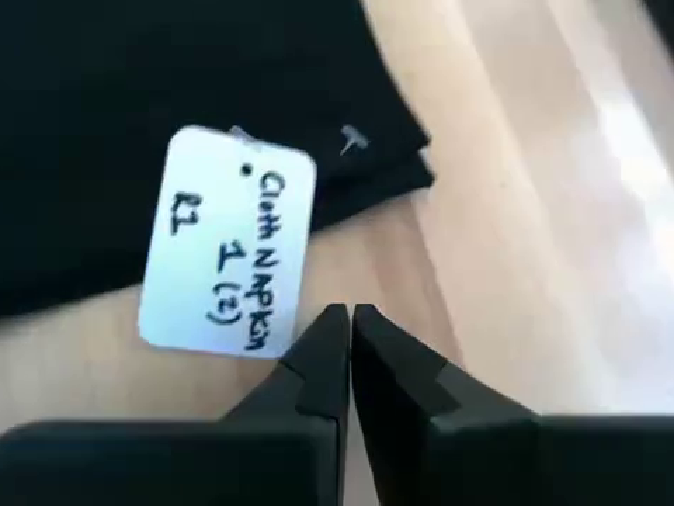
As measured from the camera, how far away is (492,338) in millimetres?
125

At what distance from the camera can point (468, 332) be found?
12.3cm

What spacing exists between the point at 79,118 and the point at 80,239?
1.20 inches

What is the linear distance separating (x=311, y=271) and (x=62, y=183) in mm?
61

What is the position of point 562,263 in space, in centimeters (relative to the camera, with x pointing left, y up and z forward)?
(-6.7, -0.3, 14.2)

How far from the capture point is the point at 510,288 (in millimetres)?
132

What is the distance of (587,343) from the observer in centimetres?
13.4

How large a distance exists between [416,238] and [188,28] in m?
0.082

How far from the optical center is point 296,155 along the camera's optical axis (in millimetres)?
114

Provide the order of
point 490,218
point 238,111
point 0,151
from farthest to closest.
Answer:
point 490,218
point 238,111
point 0,151

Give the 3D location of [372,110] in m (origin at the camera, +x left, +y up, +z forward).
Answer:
(-0.010, 0.040, 0.129)

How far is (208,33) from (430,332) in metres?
0.097

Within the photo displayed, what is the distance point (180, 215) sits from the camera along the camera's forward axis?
0.101 m

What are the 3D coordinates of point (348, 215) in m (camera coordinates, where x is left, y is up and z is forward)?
(-0.003, 0.010, 0.118)

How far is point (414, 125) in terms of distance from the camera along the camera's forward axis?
0.132m

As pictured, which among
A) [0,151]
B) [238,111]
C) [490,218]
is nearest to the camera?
[0,151]

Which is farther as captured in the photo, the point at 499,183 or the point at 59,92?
the point at 499,183

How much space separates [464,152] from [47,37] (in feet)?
0.384

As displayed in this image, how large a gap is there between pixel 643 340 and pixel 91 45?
6.79 inches

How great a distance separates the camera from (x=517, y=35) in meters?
0.171

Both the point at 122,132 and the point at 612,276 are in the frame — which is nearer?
the point at 122,132

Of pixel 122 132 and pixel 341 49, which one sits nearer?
pixel 122 132

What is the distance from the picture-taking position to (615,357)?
5.34 inches
